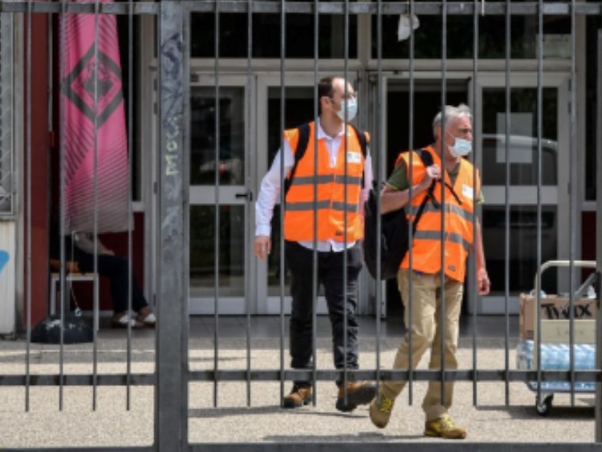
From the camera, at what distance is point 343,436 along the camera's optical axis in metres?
16.1

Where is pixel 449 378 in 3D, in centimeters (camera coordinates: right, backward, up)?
(60, -1298, -61)

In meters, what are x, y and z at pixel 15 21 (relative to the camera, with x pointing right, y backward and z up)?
(-2.25, -25.43, 1.61)

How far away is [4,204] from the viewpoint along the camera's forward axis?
83.3 ft

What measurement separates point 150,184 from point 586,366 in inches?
122

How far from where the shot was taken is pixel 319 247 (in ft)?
58.7

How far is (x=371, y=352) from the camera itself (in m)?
23.7

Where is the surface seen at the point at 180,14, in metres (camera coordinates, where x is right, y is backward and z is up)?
(-0.47, -12.55, 0.82)

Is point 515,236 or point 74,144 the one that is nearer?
point 74,144

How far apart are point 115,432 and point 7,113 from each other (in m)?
9.12

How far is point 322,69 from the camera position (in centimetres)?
3011

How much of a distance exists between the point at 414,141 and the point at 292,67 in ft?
10.4

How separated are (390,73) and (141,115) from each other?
238cm

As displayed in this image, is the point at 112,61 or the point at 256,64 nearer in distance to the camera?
the point at 112,61

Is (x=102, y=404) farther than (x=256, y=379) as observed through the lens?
Yes

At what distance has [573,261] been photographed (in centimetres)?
1354

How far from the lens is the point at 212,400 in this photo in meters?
18.9

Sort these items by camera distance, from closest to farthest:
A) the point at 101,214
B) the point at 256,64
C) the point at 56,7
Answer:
the point at 56,7, the point at 101,214, the point at 256,64

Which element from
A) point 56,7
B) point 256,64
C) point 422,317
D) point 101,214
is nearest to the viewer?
point 56,7

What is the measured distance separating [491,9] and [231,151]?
17.6 metres

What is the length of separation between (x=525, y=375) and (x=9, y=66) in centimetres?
1289

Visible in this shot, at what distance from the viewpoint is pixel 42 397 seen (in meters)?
19.0

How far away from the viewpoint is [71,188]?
24.6 m
